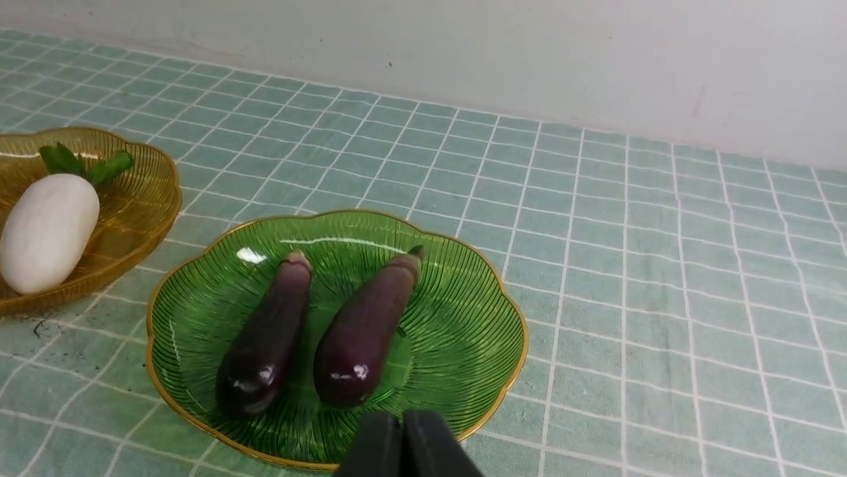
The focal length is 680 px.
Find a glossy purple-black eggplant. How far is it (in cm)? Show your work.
Pixel: (259, 357)
Opposite edges: (245, 323), (296, 350)
Apparent span = √((296 - 245)² + (350 - 323)²) = 58 px
True span ≈ 3.7 cm
Depth = focal length · true span / apparent span = 680 · 3.7 / 58 = 43.4 cm
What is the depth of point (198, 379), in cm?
44.6
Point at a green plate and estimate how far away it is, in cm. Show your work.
Pixel: (460, 346)
Opposite edges: (147, 357), (524, 322)
Apparent span = √((524 - 147)² + (357 - 322)²) = 379 px
True span ≈ 24.9 cm
Depth = focal length · true span / apparent span = 680 · 24.9 / 379 = 44.7 cm
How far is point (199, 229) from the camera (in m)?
0.600
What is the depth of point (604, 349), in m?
0.507
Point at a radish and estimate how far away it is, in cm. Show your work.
Pixel: (51, 220)
Opposite edges: (22, 194), (92, 233)
Apparent span = √((92 - 22)² + (233 - 194)²) = 80 px
True span ≈ 6.1 cm
Depth = focal length · true span / apparent span = 680 · 6.1 / 80 = 51.9 cm
